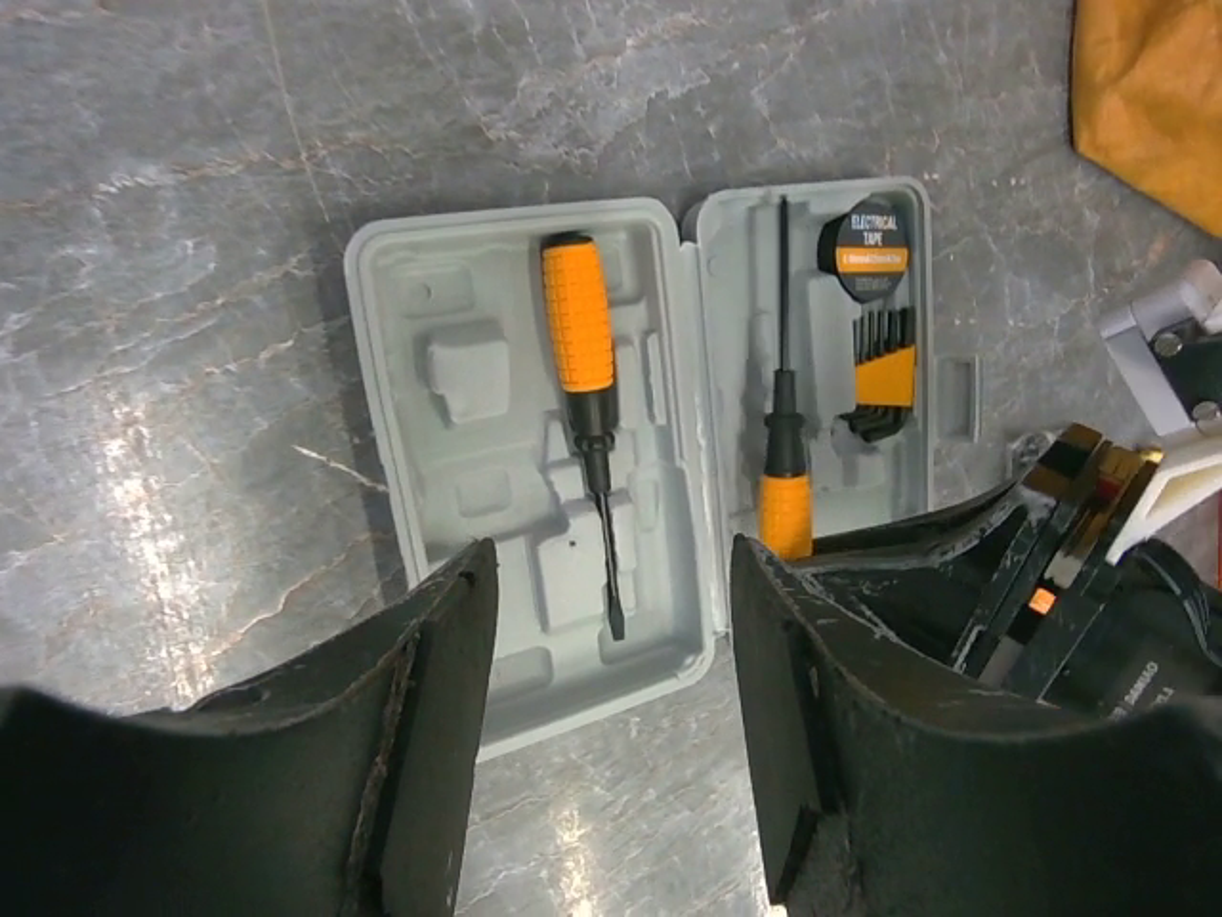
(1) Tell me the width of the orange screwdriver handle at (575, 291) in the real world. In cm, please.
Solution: 2.2 centimetres
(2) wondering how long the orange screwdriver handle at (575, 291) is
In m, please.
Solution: 0.056 metres
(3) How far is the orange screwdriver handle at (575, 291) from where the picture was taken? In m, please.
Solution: 0.268 metres
